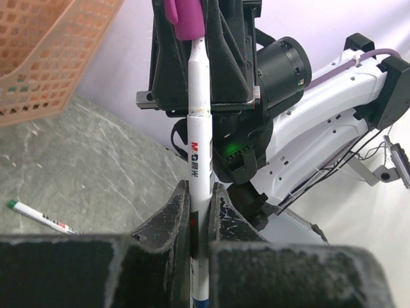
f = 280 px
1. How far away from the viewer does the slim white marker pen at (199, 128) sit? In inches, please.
4.3
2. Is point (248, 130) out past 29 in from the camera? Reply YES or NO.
NO
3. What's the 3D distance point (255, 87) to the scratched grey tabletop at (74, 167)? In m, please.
0.376
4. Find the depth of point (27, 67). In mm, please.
379
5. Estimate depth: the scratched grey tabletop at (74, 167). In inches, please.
17.9
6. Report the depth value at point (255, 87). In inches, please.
6.8
